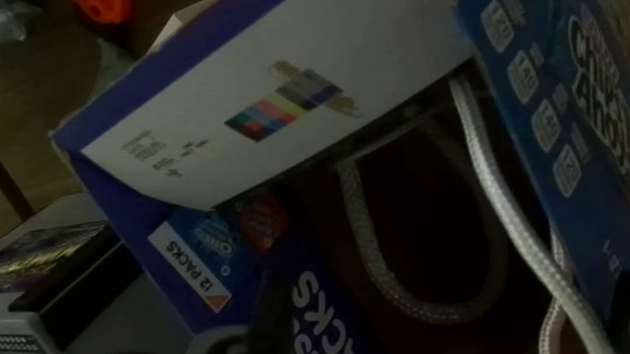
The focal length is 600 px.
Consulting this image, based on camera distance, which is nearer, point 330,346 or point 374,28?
point 374,28

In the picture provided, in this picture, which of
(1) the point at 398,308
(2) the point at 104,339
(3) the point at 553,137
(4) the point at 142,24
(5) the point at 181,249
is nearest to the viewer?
(3) the point at 553,137

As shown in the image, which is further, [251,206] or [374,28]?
[251,206]

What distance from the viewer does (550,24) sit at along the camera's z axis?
172 millimetres

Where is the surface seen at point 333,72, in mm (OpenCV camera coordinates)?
(6, -32, 185)

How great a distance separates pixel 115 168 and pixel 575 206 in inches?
6.51

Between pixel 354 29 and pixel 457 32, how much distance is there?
2.9 centimetres

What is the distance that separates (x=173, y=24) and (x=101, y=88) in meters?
0.124

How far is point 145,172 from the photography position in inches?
9.21

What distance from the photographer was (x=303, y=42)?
0.579 ft

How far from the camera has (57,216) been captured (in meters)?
0.573

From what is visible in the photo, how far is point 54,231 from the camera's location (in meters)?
0.526

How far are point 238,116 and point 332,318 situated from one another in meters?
0.139

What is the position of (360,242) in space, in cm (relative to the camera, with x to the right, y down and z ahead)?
(2.8, 4.1, 36.6)

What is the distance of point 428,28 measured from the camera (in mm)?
169

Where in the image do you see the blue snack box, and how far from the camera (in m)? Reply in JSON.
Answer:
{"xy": [587, 180], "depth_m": 0.164}

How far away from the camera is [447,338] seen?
1.221ft

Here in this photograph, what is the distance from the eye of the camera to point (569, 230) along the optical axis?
0.489 ft
